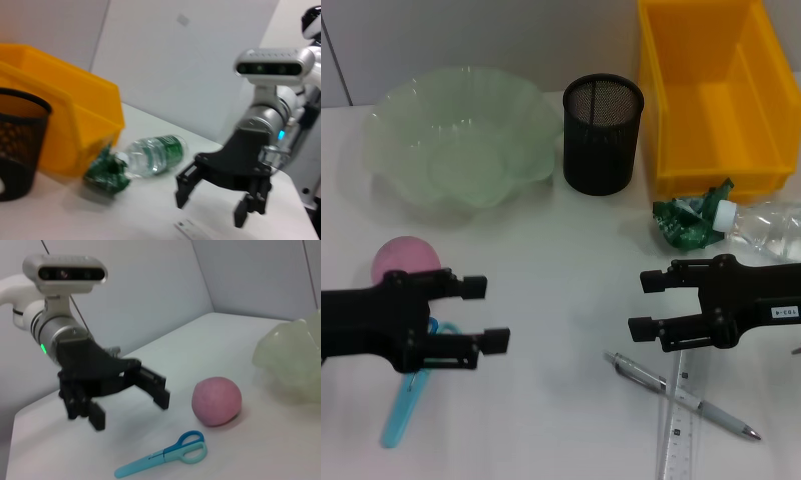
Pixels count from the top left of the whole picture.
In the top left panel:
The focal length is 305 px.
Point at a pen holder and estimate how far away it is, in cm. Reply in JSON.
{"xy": [17, 144], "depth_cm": 32.9}
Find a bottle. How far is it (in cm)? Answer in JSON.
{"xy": [155, 154], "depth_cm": 50.3}
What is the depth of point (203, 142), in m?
0.80
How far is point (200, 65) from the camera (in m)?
0.81
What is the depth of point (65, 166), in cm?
41.1
